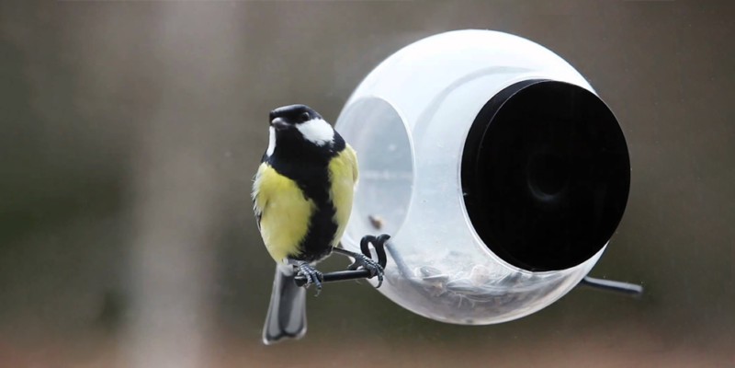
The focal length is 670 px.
Prompt: what is distance of the transparent plastic sphere to the camera
(Unit: centimetres)
Response: From where the picture was taken, the transparent plastic sphere is about 34.4 centimeters away.

Prompt: does the great tit bird sit further than 80 centimeters away from the lens
(yes/no)
Response: no

Prompt: How much distance separates the camera from the surface at (517, 138)? (Unit: centimetres)
Response: The camera is separated from the surface at (517, 138) by 31.5 centimeters.

Prompt: What depth does the camera see the surface at (641, 152) at? (Unit: centimetres)
Response: The surface at (641, 152) is at a depth of 43.1 centimeters.

Prompt: how far away is the surface at (46, 5) from the camera in this shot
(Unit: centimetres)
Response: From the lens, the surface at (46, 5) is about 50.0 centimeters away.

Prompt: How far from the camera would you say the surface at (424, 227) is? (Unit: centimetres)
Response: The image puts the surface at (424, 227) at a depth of 34.9 centimeters.

Prompt: I want to know how far the transparent plastic sphere at (429, 177) is from the great tit bird at (303, 210). (Unit: centimetres)
Response: Measured point to point, the transparent plastic sphere at (429, 177) and the great tit bird at (303, 210) are 6.9 centimeters apart.

